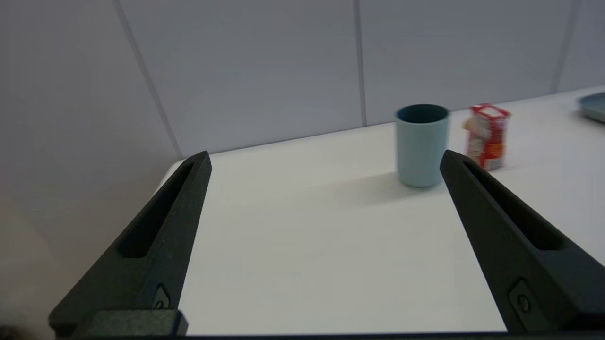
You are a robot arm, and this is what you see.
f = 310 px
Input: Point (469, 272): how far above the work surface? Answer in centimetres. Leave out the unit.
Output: 0.0
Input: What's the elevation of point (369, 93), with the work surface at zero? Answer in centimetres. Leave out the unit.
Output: 7.1
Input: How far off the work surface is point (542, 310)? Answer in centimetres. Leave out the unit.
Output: 20.0
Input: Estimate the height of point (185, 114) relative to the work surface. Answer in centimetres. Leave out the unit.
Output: 9.7
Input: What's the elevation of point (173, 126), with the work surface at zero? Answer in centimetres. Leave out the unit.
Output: 7.8
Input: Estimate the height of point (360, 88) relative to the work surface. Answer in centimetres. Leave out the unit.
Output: 8.4
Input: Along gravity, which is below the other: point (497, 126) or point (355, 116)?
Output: point (355, 116)
